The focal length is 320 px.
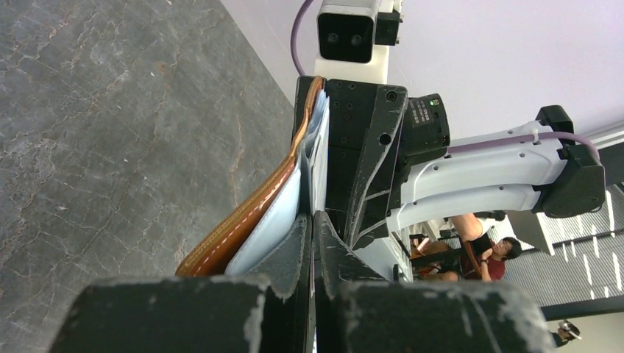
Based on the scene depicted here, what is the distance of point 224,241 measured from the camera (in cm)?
9.9

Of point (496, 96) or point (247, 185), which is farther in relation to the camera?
point (496, 96)

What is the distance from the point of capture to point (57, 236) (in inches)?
9.10

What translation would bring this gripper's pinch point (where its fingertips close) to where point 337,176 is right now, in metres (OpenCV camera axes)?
(0.017, -0.019, 0.093)

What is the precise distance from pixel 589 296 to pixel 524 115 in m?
4.273

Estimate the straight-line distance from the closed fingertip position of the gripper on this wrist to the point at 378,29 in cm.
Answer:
15.5

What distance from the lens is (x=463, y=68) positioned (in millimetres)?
622

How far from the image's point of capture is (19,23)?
26.0 centimetres

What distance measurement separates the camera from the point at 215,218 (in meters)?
0.373

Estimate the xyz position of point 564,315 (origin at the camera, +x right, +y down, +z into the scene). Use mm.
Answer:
(2700, 1510, 3446)

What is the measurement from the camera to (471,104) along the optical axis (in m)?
0.664

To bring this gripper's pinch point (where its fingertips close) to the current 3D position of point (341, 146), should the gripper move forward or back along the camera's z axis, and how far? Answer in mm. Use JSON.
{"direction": "forward", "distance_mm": 93}

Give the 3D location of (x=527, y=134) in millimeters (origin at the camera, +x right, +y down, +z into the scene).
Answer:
(239, -48, 359)

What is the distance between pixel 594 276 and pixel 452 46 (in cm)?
460.2

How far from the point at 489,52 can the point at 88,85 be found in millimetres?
637

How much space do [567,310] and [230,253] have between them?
457.7 centimetres

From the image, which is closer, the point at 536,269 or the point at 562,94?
the point at 562,94

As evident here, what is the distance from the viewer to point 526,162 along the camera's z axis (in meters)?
0.352

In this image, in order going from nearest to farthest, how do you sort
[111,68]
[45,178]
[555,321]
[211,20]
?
[45,178] → [111,68] → [211,20] → [555,321]

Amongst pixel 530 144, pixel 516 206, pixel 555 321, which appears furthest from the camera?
pixel 555 321

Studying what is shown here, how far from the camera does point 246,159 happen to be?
0.468m

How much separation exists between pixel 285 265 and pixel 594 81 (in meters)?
0.779

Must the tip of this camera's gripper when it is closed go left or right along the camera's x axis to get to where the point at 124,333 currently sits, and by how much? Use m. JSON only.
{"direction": "left", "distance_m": 0.017}

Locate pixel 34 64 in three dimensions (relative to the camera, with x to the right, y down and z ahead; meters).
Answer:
(-0.233, -0.093, 0.259)

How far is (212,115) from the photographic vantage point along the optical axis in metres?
0.433

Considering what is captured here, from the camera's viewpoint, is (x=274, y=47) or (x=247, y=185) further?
(x=274, y=47)

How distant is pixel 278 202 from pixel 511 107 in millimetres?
704
